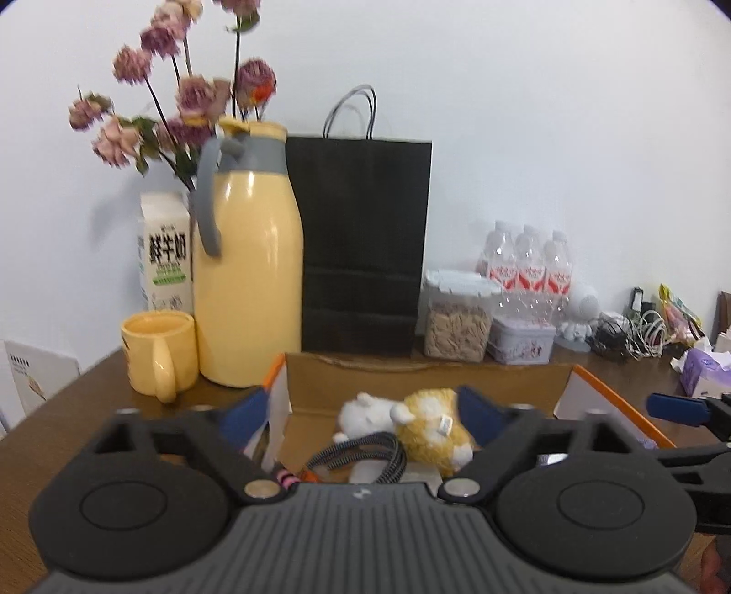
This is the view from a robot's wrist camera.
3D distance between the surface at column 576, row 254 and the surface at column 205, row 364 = 70 centimetres
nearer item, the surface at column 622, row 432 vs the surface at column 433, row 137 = the surface at column 622, row 432
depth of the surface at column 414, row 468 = 21 centimetres
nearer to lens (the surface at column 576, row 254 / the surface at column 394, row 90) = the surface at column 394, row 90
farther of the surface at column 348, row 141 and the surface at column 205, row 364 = the surface at column 348, row 141
